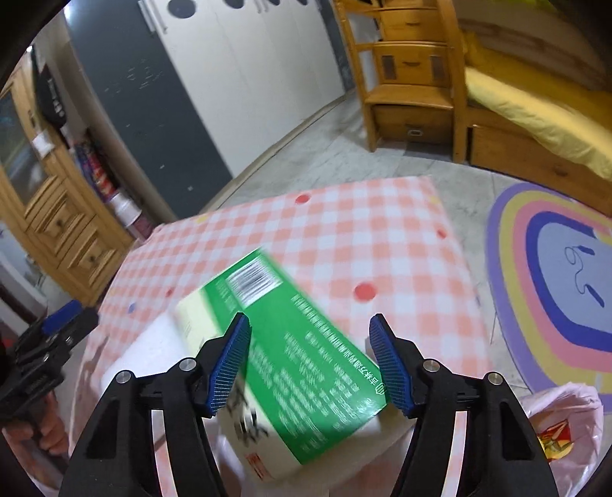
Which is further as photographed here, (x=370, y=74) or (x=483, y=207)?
(x=370, y=74)

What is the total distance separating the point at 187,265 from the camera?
0.756 ft

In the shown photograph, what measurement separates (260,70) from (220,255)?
1.377m

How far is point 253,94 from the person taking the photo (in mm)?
1063

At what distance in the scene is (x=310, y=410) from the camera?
8.5 centimetres

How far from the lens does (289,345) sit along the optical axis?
0.109 metres

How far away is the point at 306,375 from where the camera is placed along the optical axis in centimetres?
9.6

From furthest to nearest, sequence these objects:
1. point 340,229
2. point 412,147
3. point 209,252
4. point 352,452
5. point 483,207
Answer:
point 412,147 → point 483,207 → point 209,252 → point 340,229 → point 352,452

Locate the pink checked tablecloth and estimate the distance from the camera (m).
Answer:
(383, 237), 0.179 m

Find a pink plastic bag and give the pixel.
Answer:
(555, 424)

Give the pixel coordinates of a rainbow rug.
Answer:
[555,287]

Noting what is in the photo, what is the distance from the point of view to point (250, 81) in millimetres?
1009

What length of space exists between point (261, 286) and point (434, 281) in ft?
0.378

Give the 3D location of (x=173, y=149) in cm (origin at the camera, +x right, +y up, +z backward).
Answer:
(-59.3, 48.3, -82.2)

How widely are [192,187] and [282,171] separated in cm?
47.7

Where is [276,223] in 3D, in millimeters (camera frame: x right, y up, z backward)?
(-32, 36, -228)

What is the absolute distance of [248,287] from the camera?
143mm

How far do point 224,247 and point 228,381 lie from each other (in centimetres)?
16.9

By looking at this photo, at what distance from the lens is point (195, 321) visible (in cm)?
13.5

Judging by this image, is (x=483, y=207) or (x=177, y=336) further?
(x=483, y=207)
